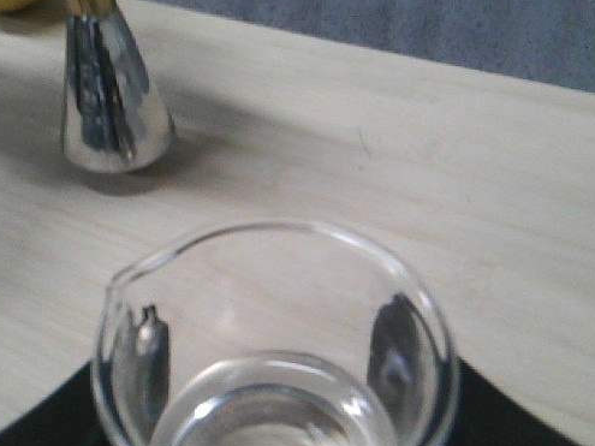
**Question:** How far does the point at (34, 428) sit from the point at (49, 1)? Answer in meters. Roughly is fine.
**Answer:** 0.31 m

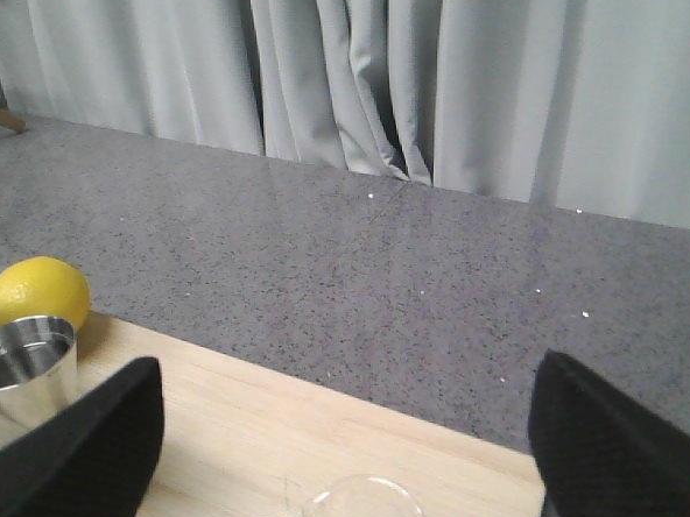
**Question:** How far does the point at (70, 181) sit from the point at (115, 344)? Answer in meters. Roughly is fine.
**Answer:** 0.37 m

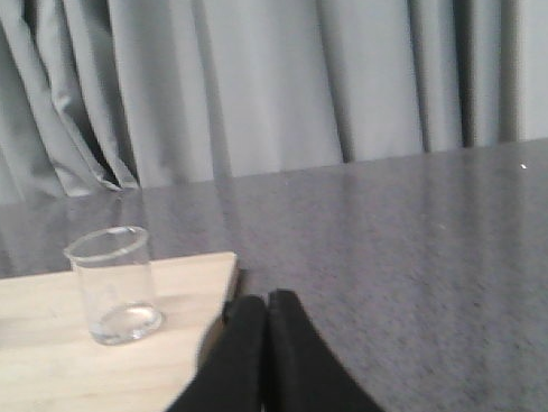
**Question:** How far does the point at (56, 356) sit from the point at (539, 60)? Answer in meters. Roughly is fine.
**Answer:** 0.66 m

